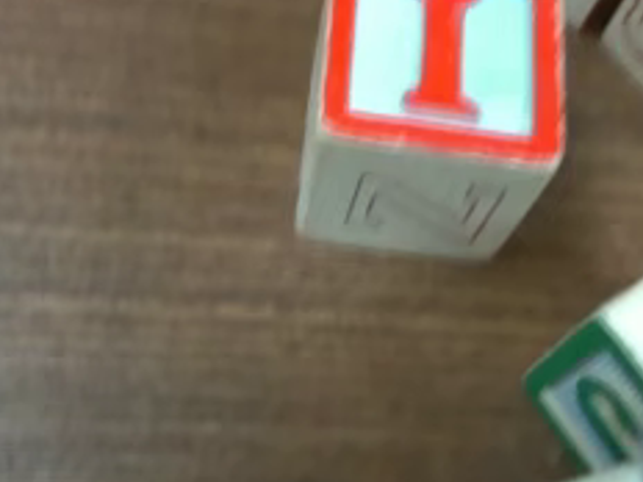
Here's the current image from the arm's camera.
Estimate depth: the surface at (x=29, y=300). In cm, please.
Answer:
Roughly 13.0 cm.
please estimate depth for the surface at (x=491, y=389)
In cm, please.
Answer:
Roughly 13.0 cm.
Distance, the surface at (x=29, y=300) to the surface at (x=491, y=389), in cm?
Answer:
Roughly 6.7 cm.
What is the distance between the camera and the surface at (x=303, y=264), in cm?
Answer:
Roughly 13.6 cm.
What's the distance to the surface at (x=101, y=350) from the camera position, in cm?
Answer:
Roughly 12.7 cm.
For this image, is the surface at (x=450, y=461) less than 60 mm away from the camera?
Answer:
Nope.
